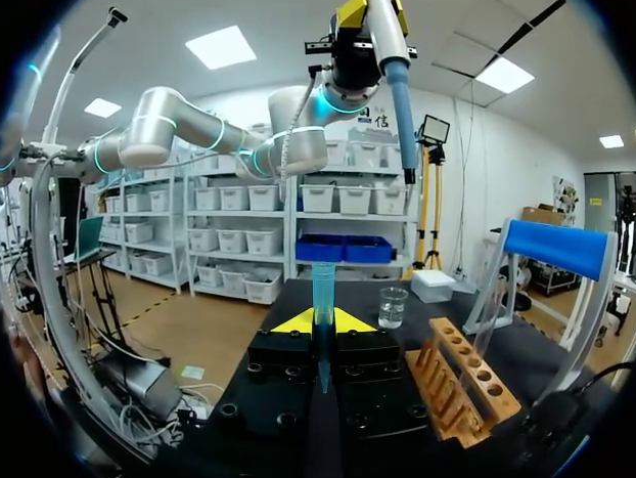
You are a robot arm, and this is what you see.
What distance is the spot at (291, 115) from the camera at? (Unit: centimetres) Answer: Around 34.0 centimetres
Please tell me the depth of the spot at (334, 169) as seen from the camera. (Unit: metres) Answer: Around 1.791 metres
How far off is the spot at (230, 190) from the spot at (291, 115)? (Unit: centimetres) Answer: Around 183.7 centimetres
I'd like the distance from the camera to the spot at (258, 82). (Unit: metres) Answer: Around 2.177 metres
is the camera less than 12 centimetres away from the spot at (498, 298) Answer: No
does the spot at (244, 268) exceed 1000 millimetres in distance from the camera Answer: Yes
